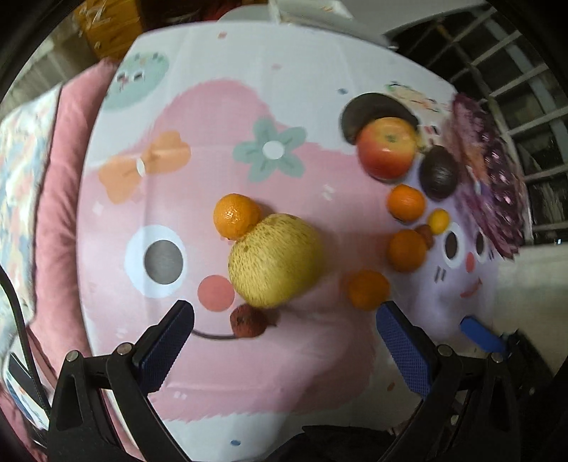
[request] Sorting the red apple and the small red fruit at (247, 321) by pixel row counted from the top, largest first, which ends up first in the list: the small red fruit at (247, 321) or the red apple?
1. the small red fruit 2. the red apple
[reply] 1
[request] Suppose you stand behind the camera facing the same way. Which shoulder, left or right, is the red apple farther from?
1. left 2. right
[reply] 1
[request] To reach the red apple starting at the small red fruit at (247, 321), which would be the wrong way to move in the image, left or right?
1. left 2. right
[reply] 1
